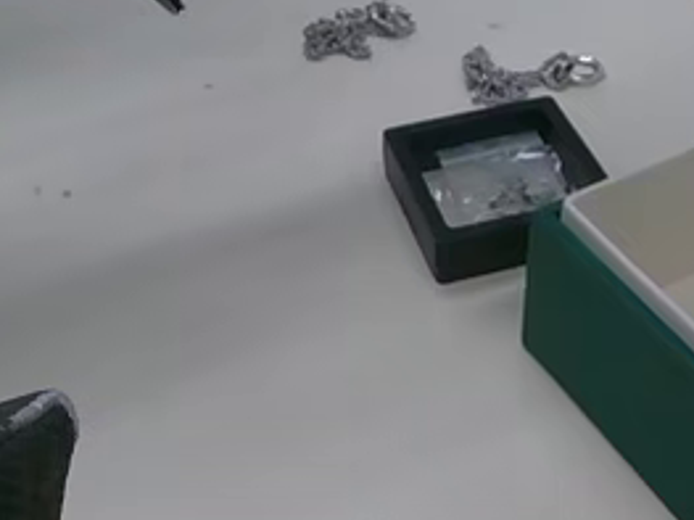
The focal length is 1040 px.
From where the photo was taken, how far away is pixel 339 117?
1.415ft

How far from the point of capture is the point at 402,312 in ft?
1.142

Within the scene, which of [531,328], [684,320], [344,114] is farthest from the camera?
[344,114]

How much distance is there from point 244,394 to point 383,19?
21.4 cm

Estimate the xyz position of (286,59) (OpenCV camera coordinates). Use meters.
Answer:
(-0.027, -0.088, 0.465)

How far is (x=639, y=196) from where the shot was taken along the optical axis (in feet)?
0.992

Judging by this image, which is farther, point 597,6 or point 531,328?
point 597,6

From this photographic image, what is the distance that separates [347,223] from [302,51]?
11.8cm

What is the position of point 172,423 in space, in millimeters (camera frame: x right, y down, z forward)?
(-55, 52, 321)

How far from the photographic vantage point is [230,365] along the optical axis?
13.27 inches

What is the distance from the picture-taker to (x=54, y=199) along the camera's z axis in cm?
40.6

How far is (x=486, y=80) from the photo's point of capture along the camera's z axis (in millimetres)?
436

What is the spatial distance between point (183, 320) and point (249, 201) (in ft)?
0.207

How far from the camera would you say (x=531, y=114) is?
15.59 inches

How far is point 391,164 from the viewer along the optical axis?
1.271 feet

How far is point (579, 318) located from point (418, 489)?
68 millimetres

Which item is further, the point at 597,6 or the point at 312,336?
the point at 597,6

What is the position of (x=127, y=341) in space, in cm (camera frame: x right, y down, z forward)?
(-7.4, 2.8, 34.9)

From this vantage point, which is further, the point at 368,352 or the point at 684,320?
the point at 368,352

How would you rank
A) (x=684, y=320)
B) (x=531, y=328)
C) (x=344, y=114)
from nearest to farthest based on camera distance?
(x=684, y=320), (x=531, y=328), (x=344, y=114)

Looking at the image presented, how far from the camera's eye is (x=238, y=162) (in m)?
0.414

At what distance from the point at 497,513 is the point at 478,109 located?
16.9cm

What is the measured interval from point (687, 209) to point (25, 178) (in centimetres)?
25.4
